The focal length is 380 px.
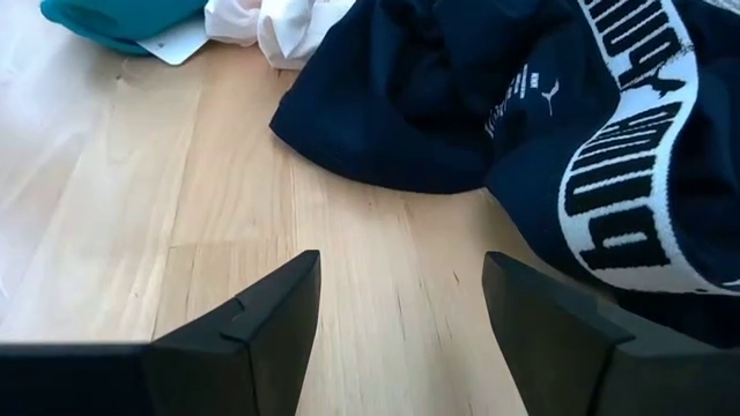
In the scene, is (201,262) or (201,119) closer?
(201,262)

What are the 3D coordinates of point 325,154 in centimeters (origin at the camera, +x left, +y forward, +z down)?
(2.0, 17.6, -2.5)

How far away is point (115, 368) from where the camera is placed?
0.033 metres

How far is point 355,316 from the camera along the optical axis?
0.450 ft

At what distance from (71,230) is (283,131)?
0.322ft

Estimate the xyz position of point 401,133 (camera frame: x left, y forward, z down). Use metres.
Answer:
(-0.015, 0.171, -0.034)

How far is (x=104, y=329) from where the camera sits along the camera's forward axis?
128 mm

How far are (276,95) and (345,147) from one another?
69mm

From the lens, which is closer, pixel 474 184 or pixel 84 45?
pixel 474 184

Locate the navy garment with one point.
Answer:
[520,105]

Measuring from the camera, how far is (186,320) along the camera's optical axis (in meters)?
0.132

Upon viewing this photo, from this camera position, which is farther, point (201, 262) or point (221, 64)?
point (221, 64)

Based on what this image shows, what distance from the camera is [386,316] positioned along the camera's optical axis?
0.452 ft

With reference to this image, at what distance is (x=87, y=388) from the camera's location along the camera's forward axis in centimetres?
3.4

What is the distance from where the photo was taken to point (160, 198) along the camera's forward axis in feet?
0.540

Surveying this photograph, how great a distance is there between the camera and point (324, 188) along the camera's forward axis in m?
0.173

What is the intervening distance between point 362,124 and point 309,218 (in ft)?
0.166

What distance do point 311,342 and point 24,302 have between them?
0.378 ft
